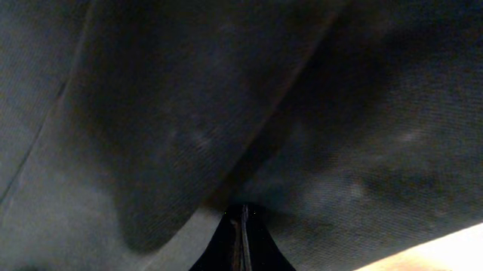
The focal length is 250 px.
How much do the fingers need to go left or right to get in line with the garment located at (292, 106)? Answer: 0.017m to the right.
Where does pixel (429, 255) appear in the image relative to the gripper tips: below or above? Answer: Below.
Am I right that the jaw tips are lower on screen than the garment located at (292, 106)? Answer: Yes.
